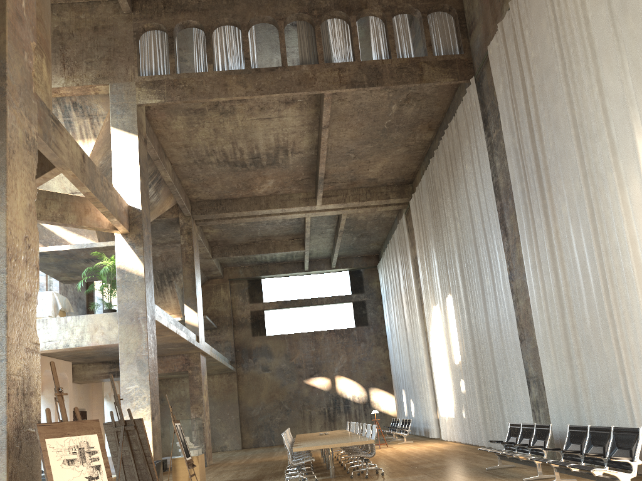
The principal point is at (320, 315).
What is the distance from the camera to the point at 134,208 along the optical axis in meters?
12.2

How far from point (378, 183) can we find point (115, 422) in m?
15.3

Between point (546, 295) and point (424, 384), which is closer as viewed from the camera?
point (546, 295)

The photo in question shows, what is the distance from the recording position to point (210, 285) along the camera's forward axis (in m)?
28.8

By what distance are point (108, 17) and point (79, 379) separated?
11297 millimetres

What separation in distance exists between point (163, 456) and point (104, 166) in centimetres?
1679

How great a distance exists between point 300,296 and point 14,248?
53.2 meters

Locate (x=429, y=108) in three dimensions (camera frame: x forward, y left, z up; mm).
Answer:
(15248, -2993, 5732)

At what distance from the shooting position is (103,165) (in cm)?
1446

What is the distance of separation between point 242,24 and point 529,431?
1113 centimetres

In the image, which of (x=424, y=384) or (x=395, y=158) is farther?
(x=424, y=384)

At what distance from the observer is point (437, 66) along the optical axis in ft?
43.1

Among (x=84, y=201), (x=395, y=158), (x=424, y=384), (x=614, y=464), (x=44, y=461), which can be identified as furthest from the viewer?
(x=424, y=384)

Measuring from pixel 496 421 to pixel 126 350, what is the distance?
8.75m

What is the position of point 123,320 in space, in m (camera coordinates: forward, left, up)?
(11.79, 4.22, -0.12)

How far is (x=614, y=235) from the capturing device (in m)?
7.94

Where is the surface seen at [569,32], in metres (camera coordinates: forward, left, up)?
(8.54, -3.85, 4.38)

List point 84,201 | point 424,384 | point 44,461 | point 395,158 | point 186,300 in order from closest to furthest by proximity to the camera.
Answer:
point 44,461 → point 84,201 → point 395,158 → point 186,300 → point 424,384

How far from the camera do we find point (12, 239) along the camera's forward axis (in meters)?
5.12

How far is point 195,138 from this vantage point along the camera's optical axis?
15569 millimetres

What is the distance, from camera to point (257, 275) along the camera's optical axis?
2895 centimetres

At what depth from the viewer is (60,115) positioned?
43.5 feet

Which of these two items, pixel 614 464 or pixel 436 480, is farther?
pixel 436 480
